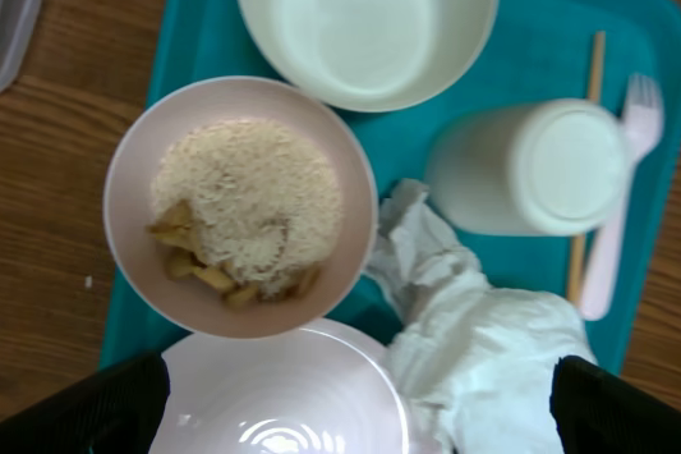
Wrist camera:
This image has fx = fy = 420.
Would rotating the camera to the left push the bowl at x=225, y=97 further from the centre of view? no
Suppose the picture is shown in a mirror. Does the white cup then appear on the left? yes
A crop window starts centred on the image; to bring it closer to the white cup, should it slide left or right? right
